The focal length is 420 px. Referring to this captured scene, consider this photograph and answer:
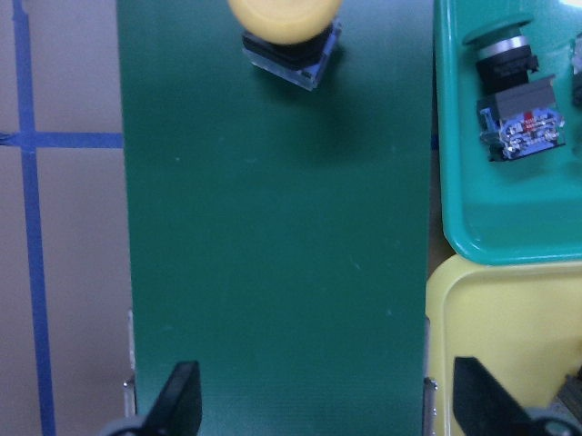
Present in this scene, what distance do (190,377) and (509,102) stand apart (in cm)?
21.9

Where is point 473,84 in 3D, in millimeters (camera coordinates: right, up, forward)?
(113, 83, 264)

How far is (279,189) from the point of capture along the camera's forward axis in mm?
209

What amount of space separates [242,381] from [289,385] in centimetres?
2.5

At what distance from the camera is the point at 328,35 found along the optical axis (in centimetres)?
17.8

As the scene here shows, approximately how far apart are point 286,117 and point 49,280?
20.3cm

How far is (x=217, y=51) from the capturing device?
0.662 ft

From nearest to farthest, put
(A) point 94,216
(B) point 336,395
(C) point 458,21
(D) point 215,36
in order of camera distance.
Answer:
(D) point 215,36, (B) point 336,395, (C) point 458,21, (A) point 94,216

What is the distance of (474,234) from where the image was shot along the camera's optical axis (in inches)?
10.11

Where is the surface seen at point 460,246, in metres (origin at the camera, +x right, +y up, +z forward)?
(0.098, -0.017, 0.247)

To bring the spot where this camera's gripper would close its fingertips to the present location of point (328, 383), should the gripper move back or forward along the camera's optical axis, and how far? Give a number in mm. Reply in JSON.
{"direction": "forward", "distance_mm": 61}

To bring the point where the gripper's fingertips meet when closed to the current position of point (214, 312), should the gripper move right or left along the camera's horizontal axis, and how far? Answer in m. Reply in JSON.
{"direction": "left", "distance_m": 0.052}

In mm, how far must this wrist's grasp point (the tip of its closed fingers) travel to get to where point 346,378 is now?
67

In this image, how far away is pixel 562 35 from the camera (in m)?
0.26

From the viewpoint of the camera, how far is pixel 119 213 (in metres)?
0.28

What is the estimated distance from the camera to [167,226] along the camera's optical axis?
0.693 feet

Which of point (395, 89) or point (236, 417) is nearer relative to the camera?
point (395, 89)

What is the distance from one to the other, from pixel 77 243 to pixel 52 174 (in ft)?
0.16

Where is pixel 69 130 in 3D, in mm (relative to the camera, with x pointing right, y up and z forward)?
(-145, 57, 275)

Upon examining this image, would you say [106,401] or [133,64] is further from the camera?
[106,401]

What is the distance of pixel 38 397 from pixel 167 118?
23.0cm

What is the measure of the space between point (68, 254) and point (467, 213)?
0.26 meters

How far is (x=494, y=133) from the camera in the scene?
0.25 metres

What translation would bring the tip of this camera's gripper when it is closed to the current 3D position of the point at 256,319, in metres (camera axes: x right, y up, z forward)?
(-0.030, 0.006, 0.057)

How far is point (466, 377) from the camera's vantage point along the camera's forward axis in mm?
133

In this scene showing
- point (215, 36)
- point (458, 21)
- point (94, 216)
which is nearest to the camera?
point (215, 36)

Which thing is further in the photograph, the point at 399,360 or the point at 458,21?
the point at 458,21
